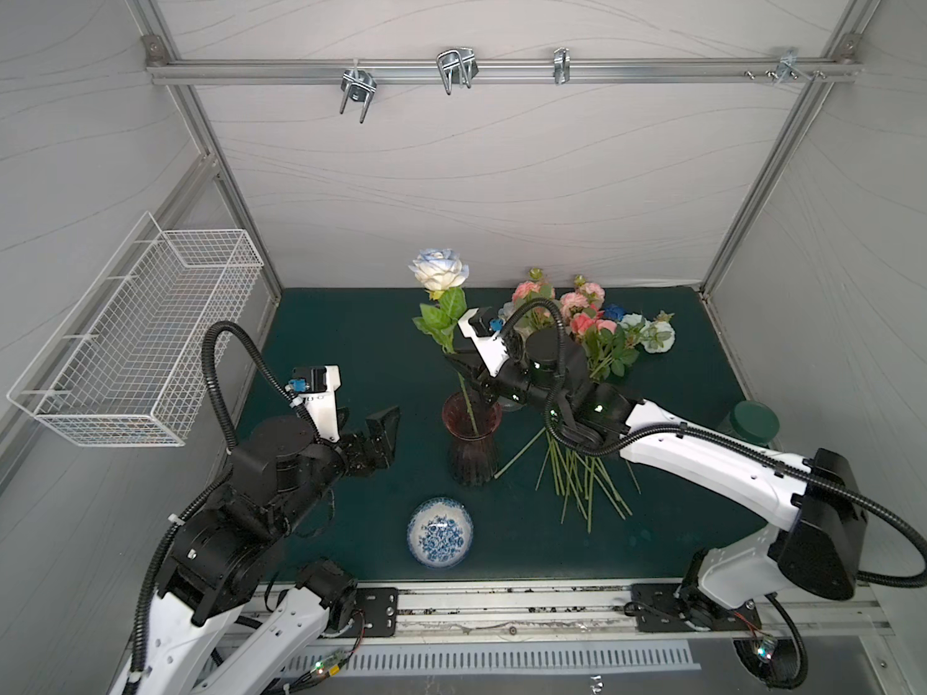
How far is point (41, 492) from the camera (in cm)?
59.4
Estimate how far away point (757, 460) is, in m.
0.466
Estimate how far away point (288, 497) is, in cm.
46.6
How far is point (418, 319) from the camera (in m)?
0.668
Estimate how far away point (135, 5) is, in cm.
74.4
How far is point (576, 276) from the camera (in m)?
1.215
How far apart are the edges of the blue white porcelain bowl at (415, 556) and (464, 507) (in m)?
0.117
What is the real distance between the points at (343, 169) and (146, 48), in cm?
37.7
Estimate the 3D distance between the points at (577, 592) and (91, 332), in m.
0.851
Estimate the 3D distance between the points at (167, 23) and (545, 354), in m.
0.872
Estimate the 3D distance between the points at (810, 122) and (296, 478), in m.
1.117
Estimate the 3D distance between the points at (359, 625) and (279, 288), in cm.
86.7
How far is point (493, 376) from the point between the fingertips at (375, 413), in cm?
17.5
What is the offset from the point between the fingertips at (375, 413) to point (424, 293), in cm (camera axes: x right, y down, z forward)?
7.0, -17.0, -1.4
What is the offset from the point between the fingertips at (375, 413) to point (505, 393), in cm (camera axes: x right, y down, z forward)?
18.3, -3.2, -2.3
